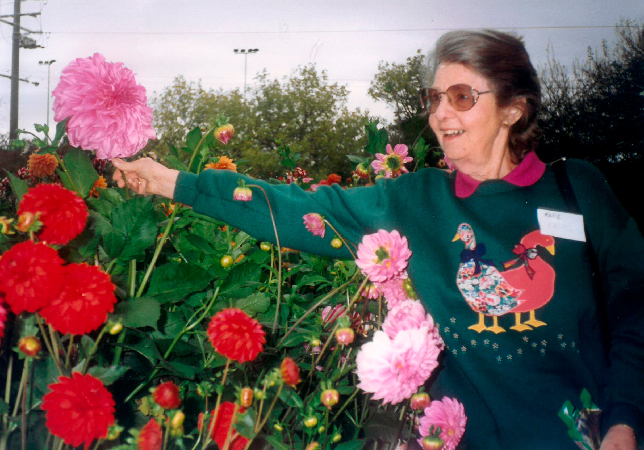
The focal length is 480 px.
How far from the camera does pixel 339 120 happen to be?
5047 mm

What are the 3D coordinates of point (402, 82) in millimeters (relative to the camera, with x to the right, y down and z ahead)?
(226, -402, 1350)

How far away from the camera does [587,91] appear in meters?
1.63

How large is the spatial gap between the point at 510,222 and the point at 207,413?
58cm

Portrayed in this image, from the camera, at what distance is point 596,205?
84 cm

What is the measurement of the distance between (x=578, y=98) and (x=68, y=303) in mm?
1673

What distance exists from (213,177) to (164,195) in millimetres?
86

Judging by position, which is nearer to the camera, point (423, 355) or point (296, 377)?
point (296, 377)

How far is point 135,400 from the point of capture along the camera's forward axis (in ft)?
2.29

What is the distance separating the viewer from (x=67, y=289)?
1.60 ft

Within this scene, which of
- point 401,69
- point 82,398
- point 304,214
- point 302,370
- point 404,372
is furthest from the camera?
point 401,69

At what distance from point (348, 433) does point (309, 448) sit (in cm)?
21

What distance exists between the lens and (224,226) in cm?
110

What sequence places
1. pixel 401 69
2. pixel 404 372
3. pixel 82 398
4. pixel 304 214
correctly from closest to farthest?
pixel 82 398 → pixel 404 372 → pixel 304 214 → pixel 401 69

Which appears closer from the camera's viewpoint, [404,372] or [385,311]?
[404,372]

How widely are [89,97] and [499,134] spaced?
72 centimetres

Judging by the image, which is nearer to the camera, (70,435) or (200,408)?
(70,435)

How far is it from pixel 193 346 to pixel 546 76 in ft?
3.14

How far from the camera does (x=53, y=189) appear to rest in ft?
1.78

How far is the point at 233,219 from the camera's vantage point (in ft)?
2.68

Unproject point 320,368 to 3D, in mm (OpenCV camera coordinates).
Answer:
(-2, 244, 814)

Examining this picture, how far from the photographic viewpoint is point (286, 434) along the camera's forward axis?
2.14 feet

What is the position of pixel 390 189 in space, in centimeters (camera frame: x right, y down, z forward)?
(13, -7, 92)
